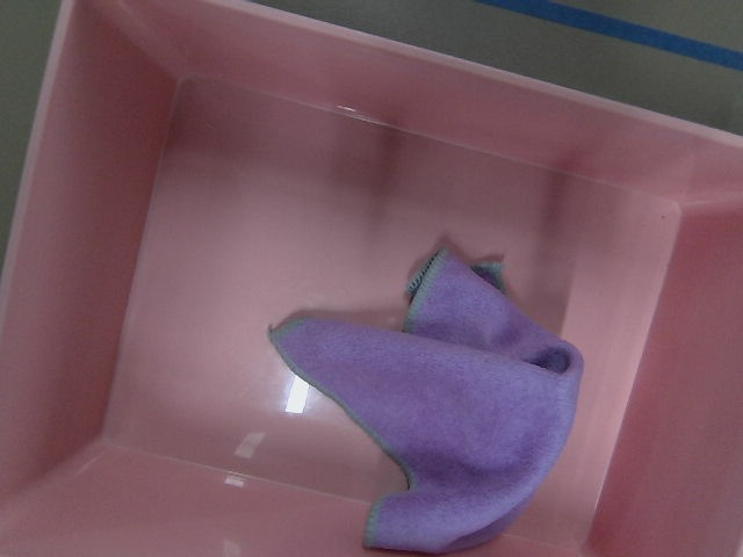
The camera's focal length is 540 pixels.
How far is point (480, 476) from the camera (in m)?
0.287
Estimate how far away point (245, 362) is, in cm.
31.3
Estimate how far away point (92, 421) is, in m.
0.303
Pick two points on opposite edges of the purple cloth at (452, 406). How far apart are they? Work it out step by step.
Physical size ~ 13.1 cm
Edges: (409, 314), (508, 524)
Size in the image = sqrt((508 - 409)**2 + (524 - 314)**2) = 232 px
